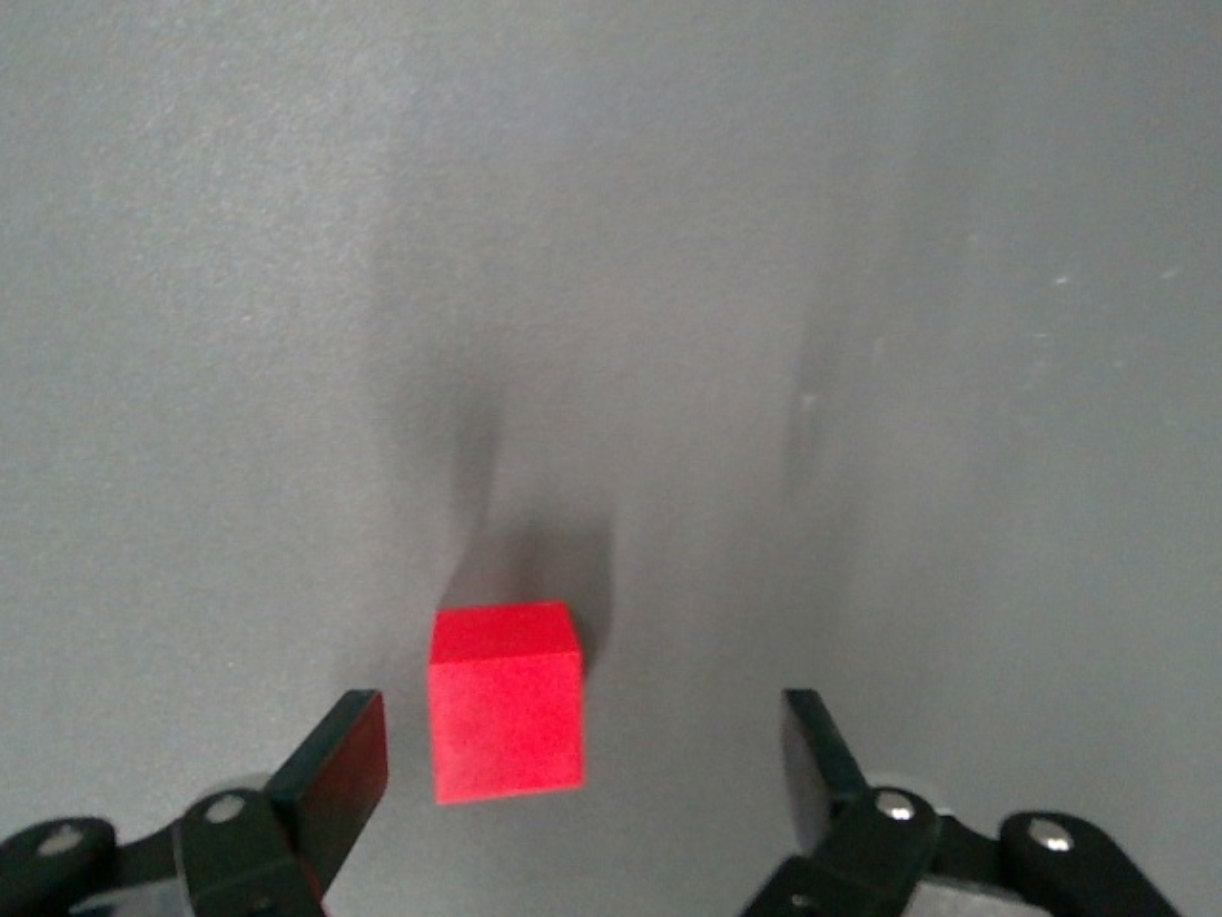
**Question:** Width across the red cube, please. I need it in m. A rough figure will do. Just the number.
**Answer:** 0.03

